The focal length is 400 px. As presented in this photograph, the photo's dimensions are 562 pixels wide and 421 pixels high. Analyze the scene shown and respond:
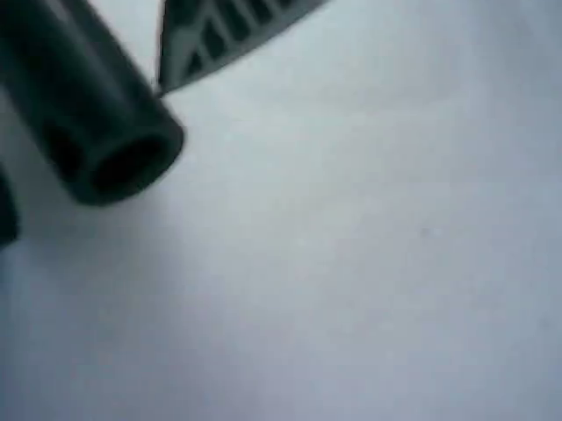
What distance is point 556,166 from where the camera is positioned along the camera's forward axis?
15.1 cm

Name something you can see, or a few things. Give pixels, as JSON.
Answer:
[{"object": "black sleeve", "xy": [101, 132]}]

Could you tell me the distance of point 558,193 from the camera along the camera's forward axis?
156mm
